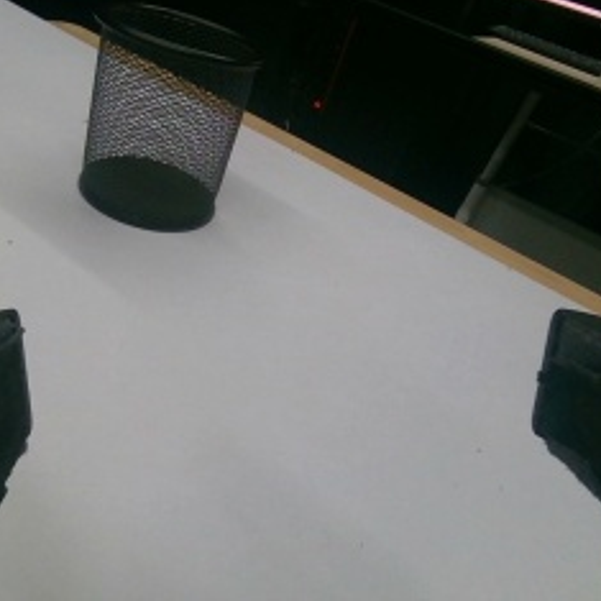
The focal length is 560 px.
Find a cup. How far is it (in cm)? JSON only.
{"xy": [177, 65], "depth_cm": 26.1}
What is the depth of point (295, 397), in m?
0.23
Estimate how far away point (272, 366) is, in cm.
24.4
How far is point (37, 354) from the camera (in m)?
0.21
